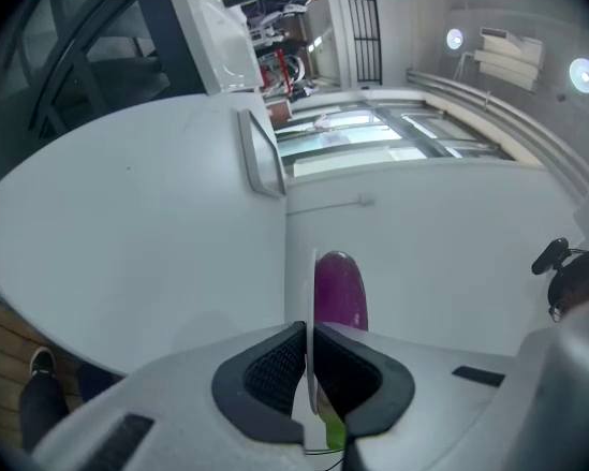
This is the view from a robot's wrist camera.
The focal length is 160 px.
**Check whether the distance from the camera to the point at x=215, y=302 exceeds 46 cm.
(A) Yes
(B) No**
(B) No

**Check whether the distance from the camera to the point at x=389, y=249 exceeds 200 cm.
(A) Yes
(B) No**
(B) No

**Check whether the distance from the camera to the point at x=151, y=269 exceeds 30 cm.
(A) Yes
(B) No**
(B) No

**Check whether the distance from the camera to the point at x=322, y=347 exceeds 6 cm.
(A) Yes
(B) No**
(A) Yes

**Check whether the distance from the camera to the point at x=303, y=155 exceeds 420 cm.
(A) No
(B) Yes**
(A) No

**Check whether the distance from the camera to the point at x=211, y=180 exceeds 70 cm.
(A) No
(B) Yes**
(A) No

